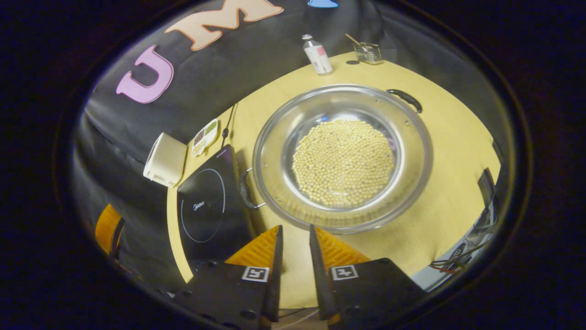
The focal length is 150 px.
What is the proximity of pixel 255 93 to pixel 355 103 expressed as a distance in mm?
435

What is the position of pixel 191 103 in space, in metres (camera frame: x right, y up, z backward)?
(-0.403, 0.288, -0.416)

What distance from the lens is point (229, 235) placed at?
224 mm

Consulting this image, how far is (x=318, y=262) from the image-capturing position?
0.265 ft

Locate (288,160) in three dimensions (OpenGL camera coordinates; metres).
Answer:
(-0.010, 0.019, -0.289)

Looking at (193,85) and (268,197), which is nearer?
(268,197)

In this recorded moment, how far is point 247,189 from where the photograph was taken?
0.287 metres

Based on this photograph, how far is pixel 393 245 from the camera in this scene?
6.45 inches

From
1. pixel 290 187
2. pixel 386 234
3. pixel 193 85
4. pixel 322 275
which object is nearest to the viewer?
pixel 322 275

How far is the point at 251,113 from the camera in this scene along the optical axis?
449mm

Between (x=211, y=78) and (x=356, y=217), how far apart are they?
626 mm

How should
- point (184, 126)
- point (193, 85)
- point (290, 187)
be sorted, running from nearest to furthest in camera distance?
point (290, 187) → point (193, 85) → point (184, 126)

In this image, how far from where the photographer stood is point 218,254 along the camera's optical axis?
0.214 m

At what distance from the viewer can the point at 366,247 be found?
18.1cm

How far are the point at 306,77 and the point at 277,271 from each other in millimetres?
574

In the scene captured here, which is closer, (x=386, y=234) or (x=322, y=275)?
(x=322, y=275)

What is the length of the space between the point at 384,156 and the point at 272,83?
0.521m

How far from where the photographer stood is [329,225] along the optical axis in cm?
17.9

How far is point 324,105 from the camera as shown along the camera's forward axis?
0.268m

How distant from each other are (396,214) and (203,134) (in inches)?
26.14

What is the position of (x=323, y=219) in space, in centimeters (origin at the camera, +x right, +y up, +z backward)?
(4.3, -8.3, -19.7)

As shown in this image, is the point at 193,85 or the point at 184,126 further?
the point at 184,126

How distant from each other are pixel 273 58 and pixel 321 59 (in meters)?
0.203
